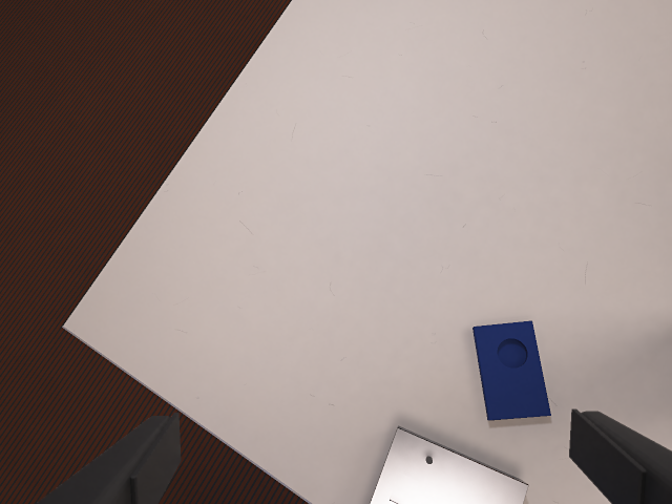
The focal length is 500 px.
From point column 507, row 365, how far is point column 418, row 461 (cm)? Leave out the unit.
10.4
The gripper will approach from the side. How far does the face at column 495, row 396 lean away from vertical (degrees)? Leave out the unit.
90
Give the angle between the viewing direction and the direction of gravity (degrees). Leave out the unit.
19
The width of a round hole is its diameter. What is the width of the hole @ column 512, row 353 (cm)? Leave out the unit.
2.3
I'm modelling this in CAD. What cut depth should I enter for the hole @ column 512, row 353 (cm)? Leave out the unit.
0.6
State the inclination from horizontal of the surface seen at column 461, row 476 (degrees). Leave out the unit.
0
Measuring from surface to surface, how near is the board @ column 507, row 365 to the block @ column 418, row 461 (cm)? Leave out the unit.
3.1
